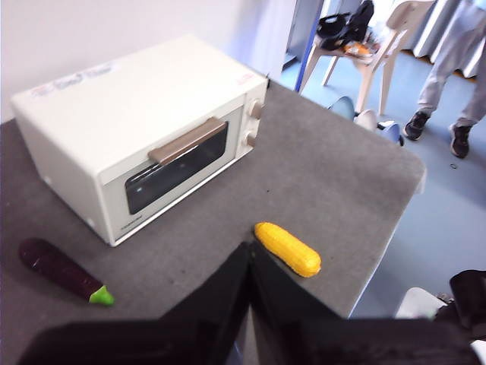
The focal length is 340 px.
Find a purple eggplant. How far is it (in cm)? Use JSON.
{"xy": [64, 271], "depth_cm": 51.0}
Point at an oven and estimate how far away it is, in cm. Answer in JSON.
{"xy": [115, 113], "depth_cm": 49.5}
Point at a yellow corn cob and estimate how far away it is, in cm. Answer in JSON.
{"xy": [287, 249], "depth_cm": 58.4}
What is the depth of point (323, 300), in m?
0.574
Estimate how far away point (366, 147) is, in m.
0.856
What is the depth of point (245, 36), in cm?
136.1
